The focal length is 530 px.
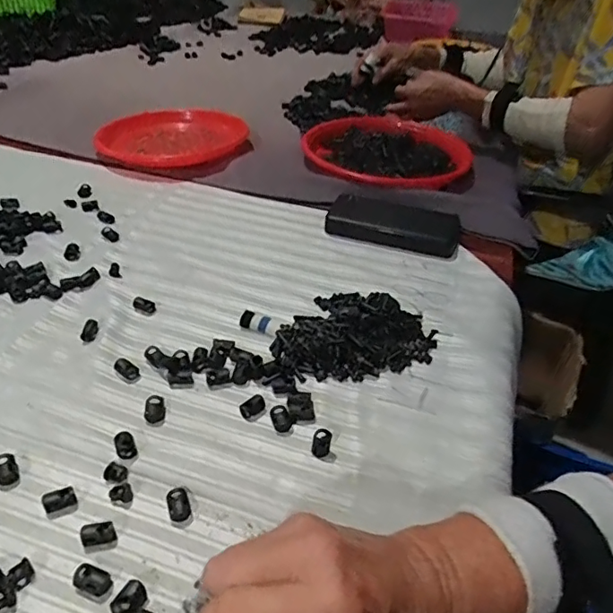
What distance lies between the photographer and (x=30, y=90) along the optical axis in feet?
3.051

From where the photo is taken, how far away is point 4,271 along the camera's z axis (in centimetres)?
52.2

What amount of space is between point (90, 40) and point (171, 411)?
0.990 metres

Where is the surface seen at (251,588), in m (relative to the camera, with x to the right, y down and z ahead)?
(-0.022, 0.114, 0.216)

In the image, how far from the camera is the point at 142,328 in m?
0.490

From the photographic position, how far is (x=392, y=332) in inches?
18.98

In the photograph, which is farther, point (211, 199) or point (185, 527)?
point (211, 199)

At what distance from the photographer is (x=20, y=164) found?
0.734 m

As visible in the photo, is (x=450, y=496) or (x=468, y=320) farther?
(x=468, y=320)

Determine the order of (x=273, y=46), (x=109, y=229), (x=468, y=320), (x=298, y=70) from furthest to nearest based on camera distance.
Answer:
(x=273, y=46) → (x=298, y=70) → (x=109, y=229) → (x=468, y=320)

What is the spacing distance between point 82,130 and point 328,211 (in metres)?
0.444

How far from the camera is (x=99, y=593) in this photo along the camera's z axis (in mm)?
310

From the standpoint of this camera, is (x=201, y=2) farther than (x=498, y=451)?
Yes

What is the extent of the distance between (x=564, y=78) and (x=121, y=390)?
55.4cm

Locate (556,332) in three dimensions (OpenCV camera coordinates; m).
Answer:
(0.367, 0.039, 0.781)

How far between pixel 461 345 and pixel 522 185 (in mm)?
319

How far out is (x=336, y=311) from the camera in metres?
0.501

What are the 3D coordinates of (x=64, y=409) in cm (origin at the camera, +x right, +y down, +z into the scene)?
(-18.4, 7.8, 40.7)

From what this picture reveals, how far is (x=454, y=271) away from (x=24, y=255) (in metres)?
0.457

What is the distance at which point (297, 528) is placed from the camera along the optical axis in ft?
0.792

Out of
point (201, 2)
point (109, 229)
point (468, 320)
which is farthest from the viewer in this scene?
point (201, 2)

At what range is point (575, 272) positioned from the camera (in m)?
0.765

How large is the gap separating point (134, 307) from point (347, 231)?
254mm
